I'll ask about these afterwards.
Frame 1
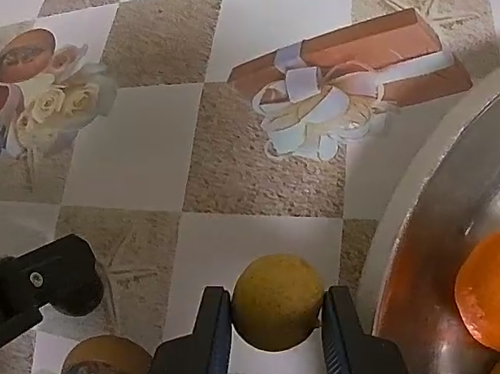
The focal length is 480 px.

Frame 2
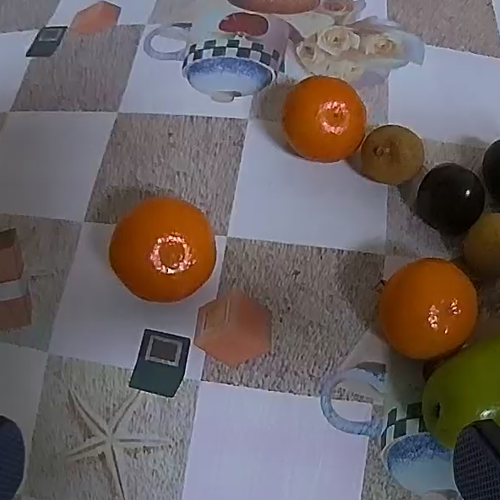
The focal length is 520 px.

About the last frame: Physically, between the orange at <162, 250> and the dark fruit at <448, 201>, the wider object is the orange.
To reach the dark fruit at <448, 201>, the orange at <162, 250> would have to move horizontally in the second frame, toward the right.
